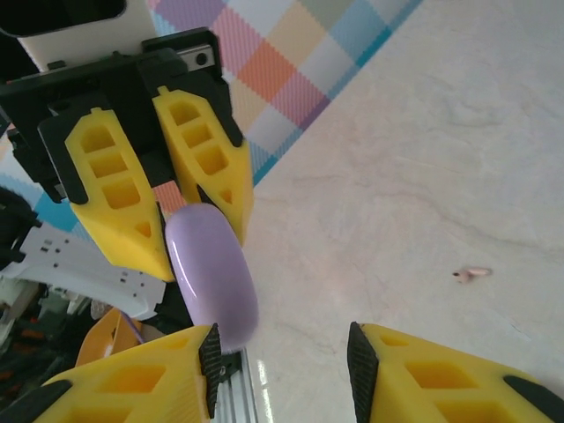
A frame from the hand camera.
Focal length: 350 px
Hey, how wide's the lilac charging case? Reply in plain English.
I'd say 2.1 cm.
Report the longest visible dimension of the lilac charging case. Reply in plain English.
Probably 4.7 cm.
